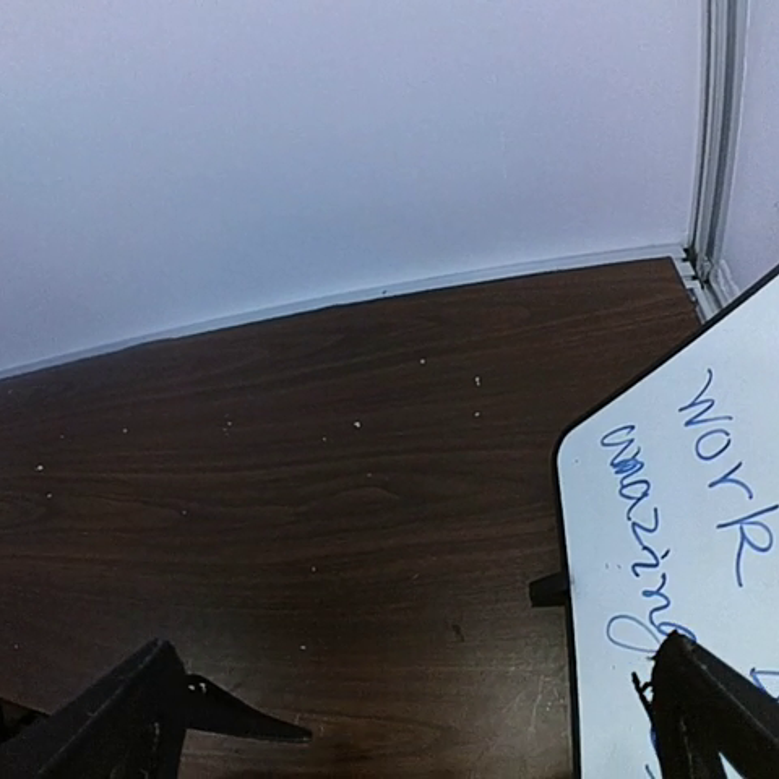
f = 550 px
How much farther forward along the approach axis is the whiteboard at pixel 739,494 than the fingertips, in cm?
=> 14.2cm
how far left-right is the whiteboard at pixel 739,494 relative to the hand
Answer in cm.
=> right: 16.8cm
